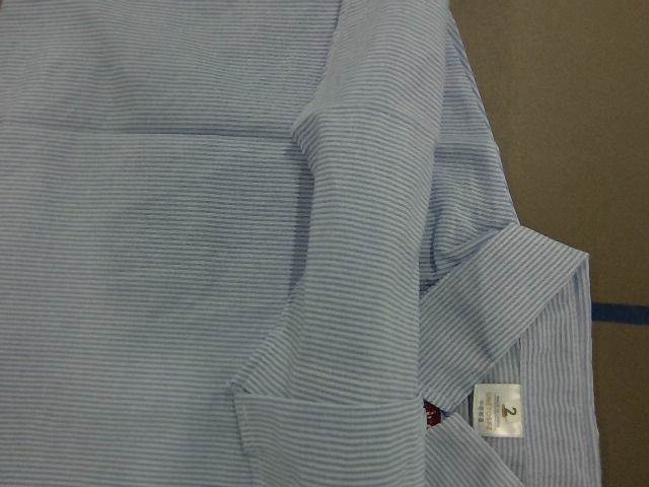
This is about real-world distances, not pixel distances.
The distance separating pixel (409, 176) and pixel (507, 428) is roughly five inches.
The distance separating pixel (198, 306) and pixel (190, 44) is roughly six inches.
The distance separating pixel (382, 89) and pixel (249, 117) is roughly three inches.
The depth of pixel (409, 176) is nine inches.
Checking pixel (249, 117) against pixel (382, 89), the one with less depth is pixel (382, 89).
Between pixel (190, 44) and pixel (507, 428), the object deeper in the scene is pixel (190, 44).
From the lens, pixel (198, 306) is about ten inches away.
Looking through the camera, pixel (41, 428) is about nine inches away.
